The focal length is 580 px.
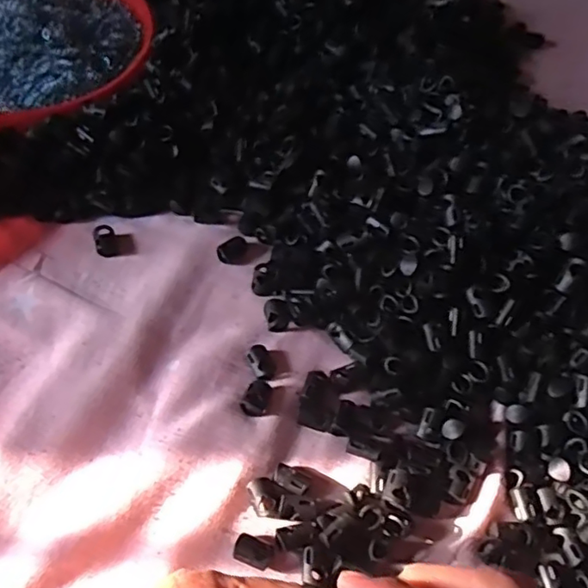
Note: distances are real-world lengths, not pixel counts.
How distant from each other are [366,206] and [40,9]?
31.0cm

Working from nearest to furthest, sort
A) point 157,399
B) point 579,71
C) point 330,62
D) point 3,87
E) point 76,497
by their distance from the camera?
point 76,497
point 157,399
point 3,87
point 330,62
point 579,71

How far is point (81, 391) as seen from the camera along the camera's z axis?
12.18 inches

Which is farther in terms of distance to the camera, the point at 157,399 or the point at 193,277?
the point at 193,277

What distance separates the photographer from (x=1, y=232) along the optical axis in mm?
372

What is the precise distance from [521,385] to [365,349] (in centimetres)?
8.8

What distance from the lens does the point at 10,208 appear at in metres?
0.38

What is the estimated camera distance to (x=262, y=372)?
1.110 ft

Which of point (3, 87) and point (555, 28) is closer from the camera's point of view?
point (3, 87)

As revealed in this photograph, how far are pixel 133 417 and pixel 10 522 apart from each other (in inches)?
3.29

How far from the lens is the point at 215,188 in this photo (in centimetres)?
40.7

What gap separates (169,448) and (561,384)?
0.704ft

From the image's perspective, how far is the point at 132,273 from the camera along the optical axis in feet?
1.22

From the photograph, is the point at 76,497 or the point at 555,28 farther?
the point at 555,28

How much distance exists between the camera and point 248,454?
0.30m

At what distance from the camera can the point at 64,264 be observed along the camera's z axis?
14.41 inches

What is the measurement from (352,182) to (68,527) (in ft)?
0.91

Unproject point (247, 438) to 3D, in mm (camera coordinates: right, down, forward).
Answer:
(-27, 81, 311)

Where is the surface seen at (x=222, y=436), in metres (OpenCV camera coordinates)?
(-0.040, 0.079, 0.308)

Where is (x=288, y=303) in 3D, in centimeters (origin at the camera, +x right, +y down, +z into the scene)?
(-0.5, 0.8, 36.6)

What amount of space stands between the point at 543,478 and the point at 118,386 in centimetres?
24.0

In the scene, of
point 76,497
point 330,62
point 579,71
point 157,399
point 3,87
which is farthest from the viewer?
point 579,71

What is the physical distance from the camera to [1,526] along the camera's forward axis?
263 mm
